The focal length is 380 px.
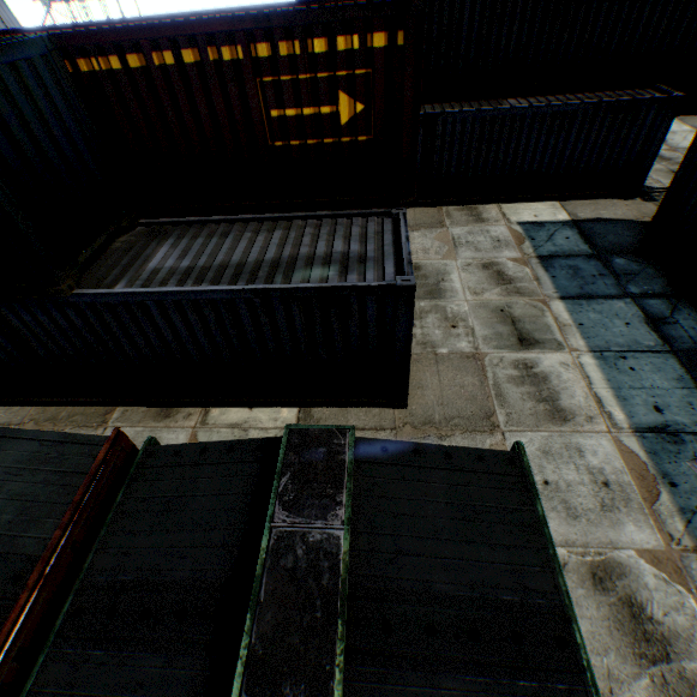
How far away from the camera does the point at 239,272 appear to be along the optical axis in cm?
645

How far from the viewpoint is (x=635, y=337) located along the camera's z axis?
8.73 m

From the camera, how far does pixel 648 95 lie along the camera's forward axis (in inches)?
472

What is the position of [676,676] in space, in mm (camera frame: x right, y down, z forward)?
(3969, 3974, 4720)

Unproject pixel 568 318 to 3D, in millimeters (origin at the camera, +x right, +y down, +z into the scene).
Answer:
(5278, -718, 9320)

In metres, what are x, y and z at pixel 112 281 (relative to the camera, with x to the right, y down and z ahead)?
(-4.04, -1.14, 6.49)

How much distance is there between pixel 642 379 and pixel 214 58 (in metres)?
9.78

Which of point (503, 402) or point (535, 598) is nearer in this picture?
point (535, 598)

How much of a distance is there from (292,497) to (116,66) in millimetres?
7332

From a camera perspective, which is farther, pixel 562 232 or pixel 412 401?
pixel 562 232

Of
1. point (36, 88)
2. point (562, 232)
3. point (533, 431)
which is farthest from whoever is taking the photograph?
point (562, 232)

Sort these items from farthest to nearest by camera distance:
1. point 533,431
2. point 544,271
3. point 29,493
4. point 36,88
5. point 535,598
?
point 544,271 > point 533,431 > point 36,88 > point 29,493 > point 535,598

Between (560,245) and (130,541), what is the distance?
500 inches

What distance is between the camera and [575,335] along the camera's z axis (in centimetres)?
891

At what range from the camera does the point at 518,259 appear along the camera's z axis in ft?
36.8

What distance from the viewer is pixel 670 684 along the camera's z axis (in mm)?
4671

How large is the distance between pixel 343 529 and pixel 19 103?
7.01 m

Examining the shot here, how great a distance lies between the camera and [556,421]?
733 centimetres

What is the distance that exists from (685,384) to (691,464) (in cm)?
194

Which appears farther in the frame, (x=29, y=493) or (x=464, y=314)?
(x=464, y=314)

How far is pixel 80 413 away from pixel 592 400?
10.6 meters

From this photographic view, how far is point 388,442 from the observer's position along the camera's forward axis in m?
3.07

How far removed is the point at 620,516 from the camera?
19.9 feet
